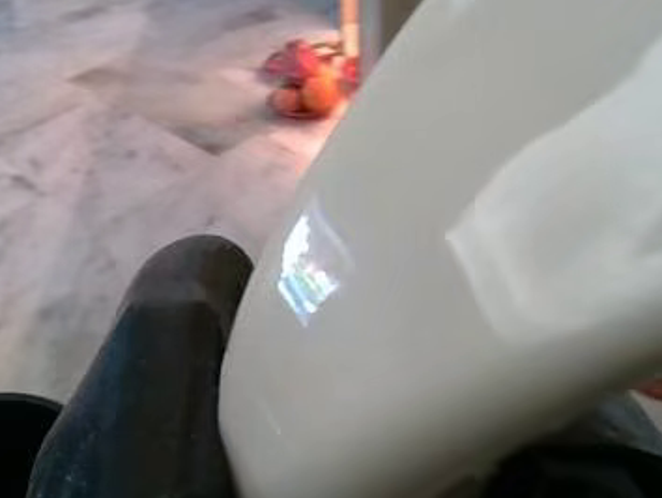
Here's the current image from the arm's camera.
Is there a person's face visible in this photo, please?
No, there isn't.

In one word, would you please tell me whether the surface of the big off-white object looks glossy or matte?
Glossy

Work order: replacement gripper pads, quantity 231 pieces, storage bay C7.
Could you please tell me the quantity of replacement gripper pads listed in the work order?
The work order lists 231 pieces.

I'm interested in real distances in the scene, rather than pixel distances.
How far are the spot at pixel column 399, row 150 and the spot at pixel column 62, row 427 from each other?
approximately 3.6 centimeters

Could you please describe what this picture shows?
A large, glossy off-white object fills much of the close-up view, with a dark rounded gripper finger beside it and a blurry cluster of red and orange items on a pale marbled surface behind.

